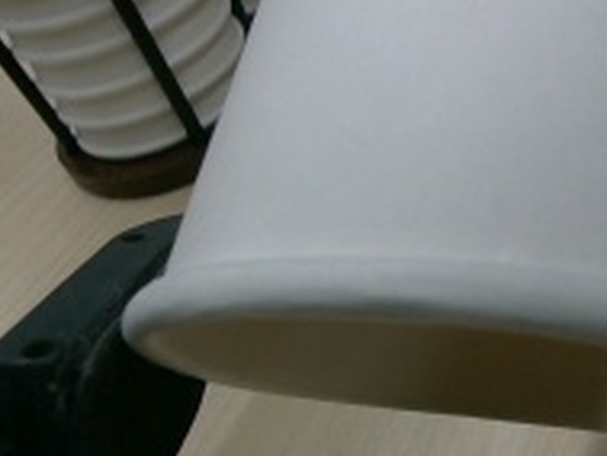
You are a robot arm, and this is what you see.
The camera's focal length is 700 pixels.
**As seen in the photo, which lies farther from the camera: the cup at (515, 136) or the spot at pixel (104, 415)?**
The spot at pixel (104, 415).

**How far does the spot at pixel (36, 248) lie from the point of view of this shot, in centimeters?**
Approx. 29.9 centimeters.

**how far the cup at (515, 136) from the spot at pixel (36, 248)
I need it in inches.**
Approx. 10.8 inches.

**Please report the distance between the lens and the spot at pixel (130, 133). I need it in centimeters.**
Approx. 28.5 centimeters.

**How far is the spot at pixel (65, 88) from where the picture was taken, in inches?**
Approx. 10.9 inches.

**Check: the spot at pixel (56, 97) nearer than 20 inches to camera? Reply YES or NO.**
YES.

